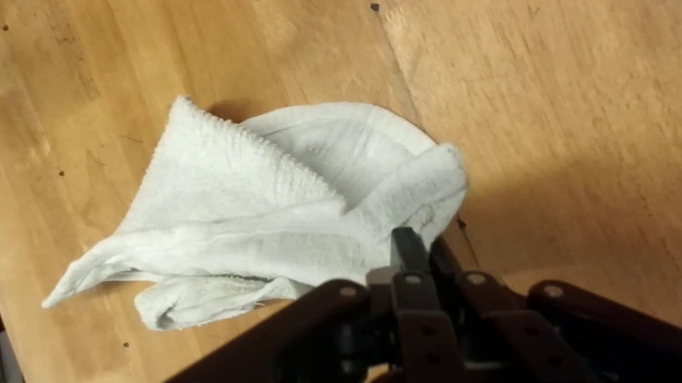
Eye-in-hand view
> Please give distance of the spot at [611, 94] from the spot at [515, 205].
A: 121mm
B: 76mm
B
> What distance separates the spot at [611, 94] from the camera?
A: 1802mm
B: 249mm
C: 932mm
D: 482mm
B
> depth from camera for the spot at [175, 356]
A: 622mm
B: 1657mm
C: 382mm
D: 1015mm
C
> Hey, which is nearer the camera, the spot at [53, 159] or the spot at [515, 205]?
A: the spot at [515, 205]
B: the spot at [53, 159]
A
